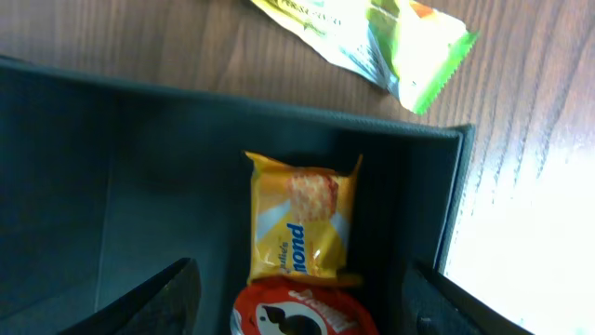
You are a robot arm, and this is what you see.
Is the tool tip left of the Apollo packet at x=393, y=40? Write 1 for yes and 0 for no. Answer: 1
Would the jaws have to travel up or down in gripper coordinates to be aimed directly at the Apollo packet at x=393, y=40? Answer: up
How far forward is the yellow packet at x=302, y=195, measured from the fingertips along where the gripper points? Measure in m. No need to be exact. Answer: 0.06
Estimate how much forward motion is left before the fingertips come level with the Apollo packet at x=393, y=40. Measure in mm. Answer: 79
